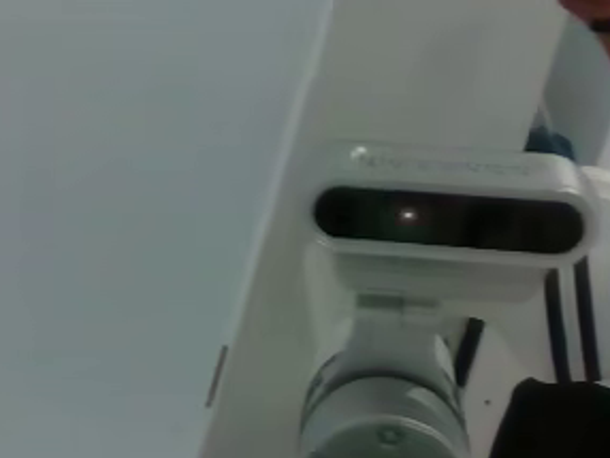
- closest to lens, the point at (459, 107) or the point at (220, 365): the point at (220, 365)
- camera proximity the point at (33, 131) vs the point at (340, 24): the point at (33, 131)
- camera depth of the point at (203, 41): 81 centimeters
